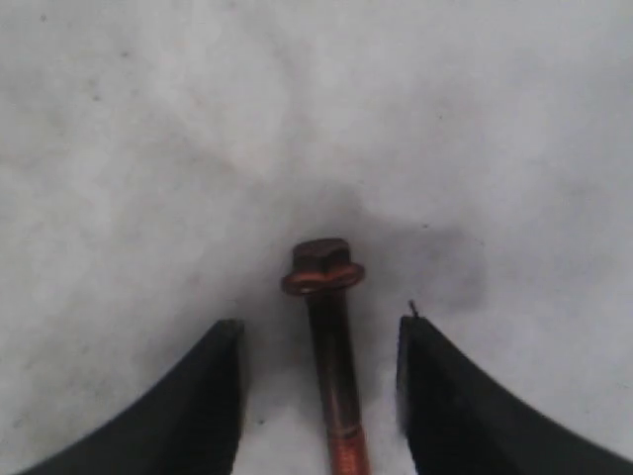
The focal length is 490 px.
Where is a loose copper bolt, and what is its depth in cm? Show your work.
Location: (326, 327)
Edge pixels: (321, 239), (326, 437)
Span in pixels = sqrt((326 - 321)^2 + (437 - 239)^2) = 198 px
True span: about 5.1 cm
Depth = focal length * true span / span in pixels = 490 * 5.1 / 198 = 12.6 cm
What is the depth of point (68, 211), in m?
0.11
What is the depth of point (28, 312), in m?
0.11
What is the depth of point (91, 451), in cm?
6.6
